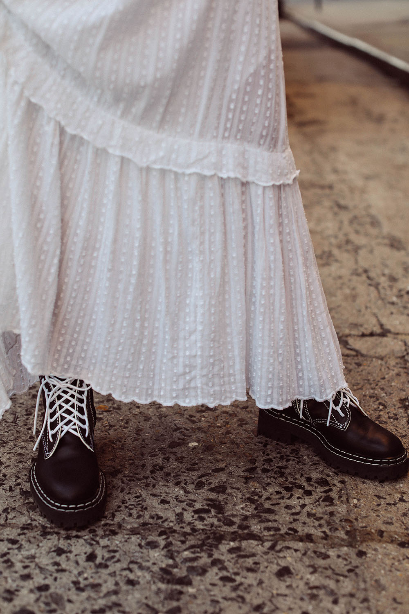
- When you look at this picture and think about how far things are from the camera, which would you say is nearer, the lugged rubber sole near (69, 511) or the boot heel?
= lugged rubber sole
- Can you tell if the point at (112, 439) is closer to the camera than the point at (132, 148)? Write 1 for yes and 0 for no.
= 0
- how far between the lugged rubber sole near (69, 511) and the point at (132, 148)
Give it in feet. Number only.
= 1.6
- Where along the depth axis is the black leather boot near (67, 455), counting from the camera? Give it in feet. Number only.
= 4.5
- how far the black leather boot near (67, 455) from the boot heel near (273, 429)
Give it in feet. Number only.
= 1.2
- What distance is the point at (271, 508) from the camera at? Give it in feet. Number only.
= 4.5
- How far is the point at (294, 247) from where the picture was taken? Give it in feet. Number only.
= 4.5
